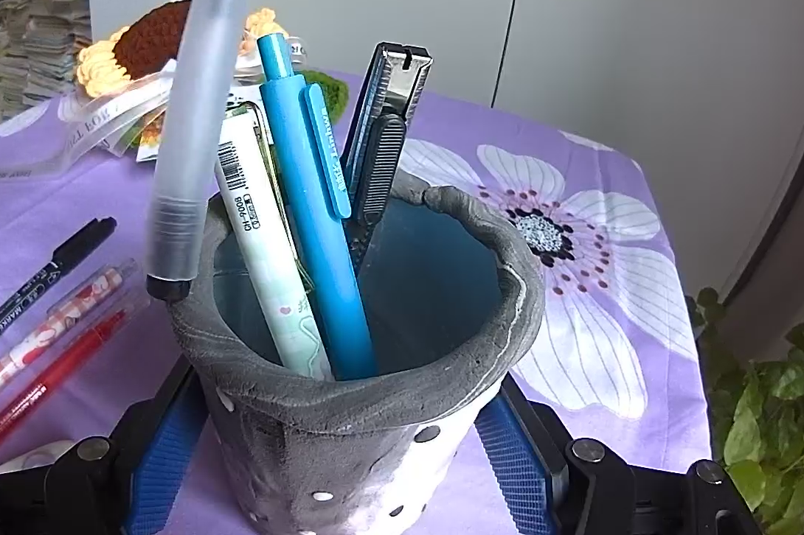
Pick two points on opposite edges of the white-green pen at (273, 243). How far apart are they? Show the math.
Actual span ~ 1.1 cm
Edge pixels: (241, 252), (292, 239)
Apparent span = sqrt((292 - 241)**2 + (252 - 239)**2) = 53 px
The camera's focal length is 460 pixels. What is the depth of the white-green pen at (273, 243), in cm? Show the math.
Distance from the camera = focal length * actual span / apparent span = 460 * 1.1 / 53 = 9.5 cm
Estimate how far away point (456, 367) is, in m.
0.067
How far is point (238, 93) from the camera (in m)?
0.316
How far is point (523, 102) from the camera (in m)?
0.608
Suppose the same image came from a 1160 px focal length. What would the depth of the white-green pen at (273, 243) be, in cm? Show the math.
Distance from the camera = focal length * actual span / apparent span = 1160 * 1.1 / 53 = 24.1 cm
